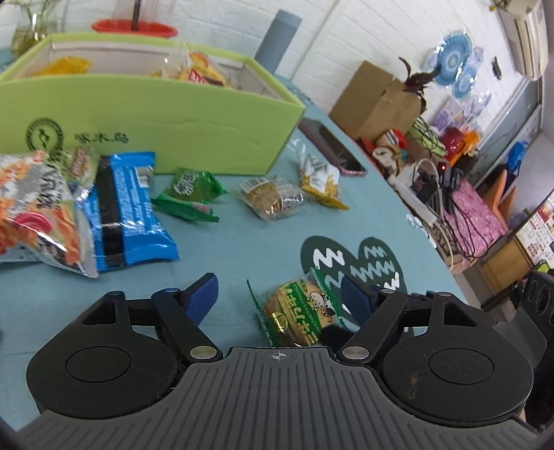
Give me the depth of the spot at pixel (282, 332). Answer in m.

0.154

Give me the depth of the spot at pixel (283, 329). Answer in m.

0.155

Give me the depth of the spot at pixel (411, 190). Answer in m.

0.685

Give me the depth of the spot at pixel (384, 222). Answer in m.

0.352

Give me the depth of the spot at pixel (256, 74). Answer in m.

0.293

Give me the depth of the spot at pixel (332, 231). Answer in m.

0.280

